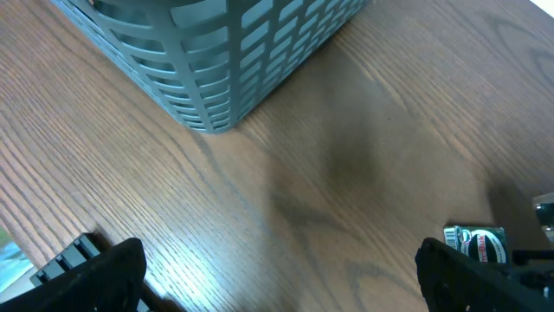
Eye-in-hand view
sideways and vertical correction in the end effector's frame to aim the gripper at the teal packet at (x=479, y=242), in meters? right 0.236 / down 0.163
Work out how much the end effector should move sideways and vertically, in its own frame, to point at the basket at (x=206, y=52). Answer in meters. left 0.041 / up 0.055
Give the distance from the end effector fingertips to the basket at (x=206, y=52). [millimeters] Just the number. 119
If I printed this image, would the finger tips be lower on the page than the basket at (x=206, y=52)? yes
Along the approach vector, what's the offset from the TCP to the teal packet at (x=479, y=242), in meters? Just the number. 0.180
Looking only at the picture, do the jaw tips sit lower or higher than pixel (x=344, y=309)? higher
